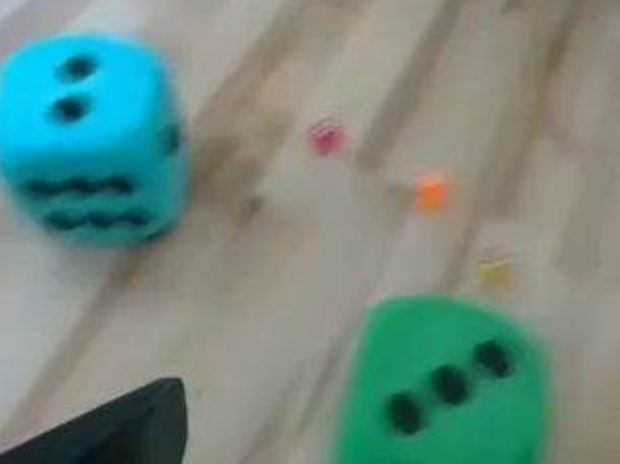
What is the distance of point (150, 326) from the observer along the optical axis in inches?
13.73

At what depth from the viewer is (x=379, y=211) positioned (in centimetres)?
39.0

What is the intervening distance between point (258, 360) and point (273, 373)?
1.0 centimetres

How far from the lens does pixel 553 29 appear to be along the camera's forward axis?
481mm

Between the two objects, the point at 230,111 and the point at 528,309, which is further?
the point at 230,111

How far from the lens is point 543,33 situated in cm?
47.9

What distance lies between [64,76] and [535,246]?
26.7cm

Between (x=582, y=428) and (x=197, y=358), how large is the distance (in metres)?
0.197

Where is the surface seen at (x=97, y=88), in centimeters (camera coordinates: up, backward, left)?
(6.8, -33.2, 10.1)

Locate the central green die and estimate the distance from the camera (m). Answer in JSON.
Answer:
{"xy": [443, 409], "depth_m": 0.243}

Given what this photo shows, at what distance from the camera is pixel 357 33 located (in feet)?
1.557

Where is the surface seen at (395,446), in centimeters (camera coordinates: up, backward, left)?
(-7.9, -23.6, -3.2)

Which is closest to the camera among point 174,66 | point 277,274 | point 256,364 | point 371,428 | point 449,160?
point 371,428

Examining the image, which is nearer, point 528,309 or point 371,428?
point 371,428

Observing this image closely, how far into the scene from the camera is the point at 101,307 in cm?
35.5

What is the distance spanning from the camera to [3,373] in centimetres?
33.5

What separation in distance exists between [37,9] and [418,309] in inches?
14.40

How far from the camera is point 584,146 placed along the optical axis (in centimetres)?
42.0
